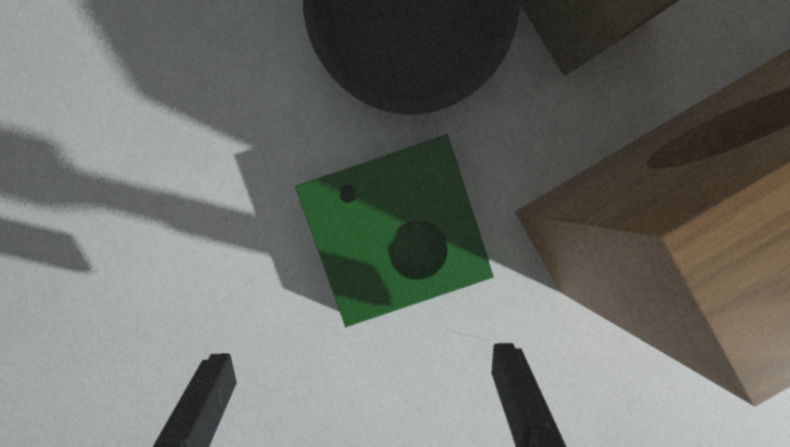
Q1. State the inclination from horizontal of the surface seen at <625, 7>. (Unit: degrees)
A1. 0

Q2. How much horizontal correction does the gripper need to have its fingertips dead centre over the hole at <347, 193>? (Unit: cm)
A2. 6

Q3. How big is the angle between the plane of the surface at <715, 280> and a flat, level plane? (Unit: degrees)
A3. 0

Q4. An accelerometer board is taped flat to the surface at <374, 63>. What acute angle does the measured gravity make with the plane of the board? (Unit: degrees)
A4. 90

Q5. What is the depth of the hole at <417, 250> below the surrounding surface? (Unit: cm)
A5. 1

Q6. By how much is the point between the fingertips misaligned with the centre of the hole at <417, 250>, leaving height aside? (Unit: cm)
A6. 4

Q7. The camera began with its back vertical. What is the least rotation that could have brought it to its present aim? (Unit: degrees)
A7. 86

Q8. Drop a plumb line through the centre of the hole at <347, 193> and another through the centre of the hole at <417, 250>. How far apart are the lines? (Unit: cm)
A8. 4

